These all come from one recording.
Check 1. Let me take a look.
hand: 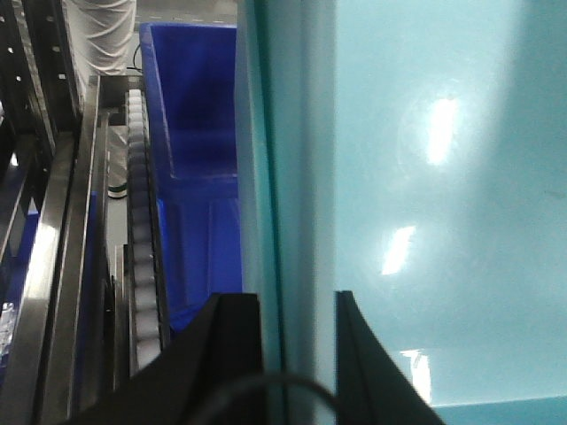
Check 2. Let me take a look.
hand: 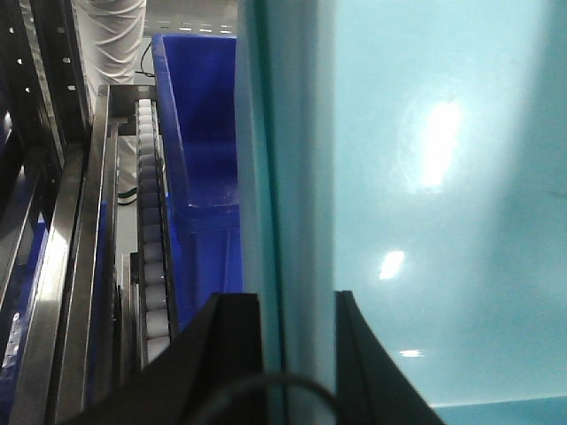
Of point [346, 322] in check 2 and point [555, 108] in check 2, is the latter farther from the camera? Yes.
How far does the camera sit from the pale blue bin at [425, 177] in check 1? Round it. 18 cm.
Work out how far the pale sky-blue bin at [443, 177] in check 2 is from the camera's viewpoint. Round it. Somewhere near 18 cm.
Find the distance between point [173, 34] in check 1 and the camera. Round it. 75 cm or so.
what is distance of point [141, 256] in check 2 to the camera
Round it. The camera is 59 cm from point [141, 256] in check 2.
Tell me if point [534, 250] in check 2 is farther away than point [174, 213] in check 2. No.
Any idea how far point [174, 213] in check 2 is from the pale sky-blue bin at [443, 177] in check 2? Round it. About 24 cm apart.
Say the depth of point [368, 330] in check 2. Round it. Depth: 9 cm.
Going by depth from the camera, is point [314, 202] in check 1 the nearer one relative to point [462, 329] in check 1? Yes.
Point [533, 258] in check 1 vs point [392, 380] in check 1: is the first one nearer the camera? No.
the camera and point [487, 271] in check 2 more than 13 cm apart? Yes.
